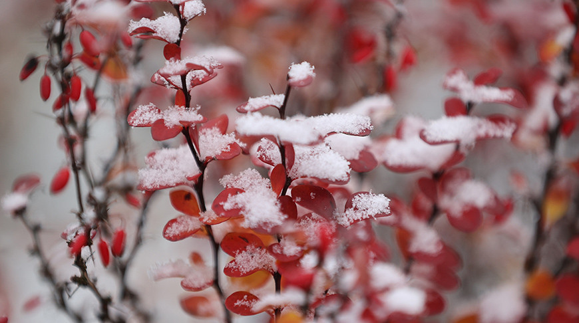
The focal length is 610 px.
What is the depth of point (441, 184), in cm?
25.8
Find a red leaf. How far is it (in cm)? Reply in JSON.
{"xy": [315, 199], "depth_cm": 20.7}
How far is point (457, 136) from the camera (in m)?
0.228
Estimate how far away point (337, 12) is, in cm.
47.4
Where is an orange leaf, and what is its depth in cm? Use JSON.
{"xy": [555, 204], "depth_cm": 33.6}
